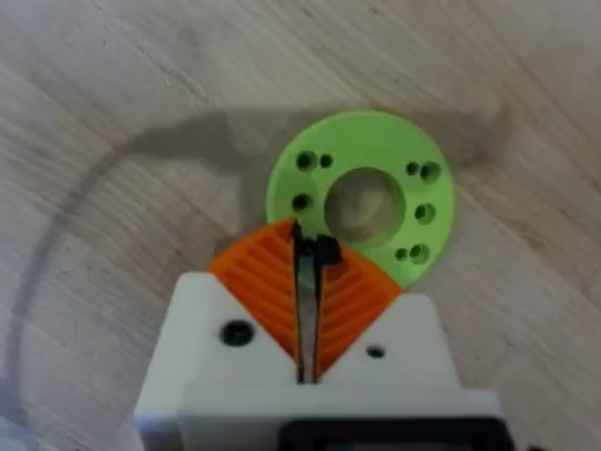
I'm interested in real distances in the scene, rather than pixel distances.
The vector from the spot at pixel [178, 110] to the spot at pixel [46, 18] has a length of 7 centimeters.
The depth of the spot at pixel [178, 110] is 21 centimeters.
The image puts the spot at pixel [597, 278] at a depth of 25 centimeters.
